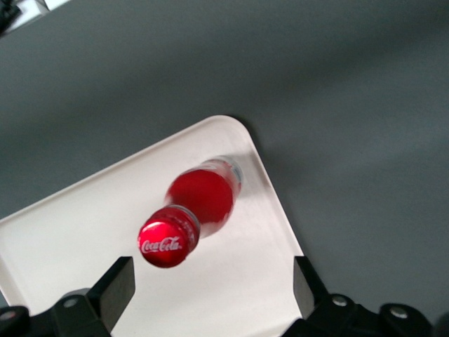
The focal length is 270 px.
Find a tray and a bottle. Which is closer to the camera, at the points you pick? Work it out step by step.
Tray: at (231, 289), depth ≈ 32.3 cm
Bottle: at (200, 198), depth ≈ 18.2 cm
Compare the depths: 18.2 < 32.3
Answer: bottle
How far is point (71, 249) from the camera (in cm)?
33.5
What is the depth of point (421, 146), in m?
0.283
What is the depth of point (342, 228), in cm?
30.3
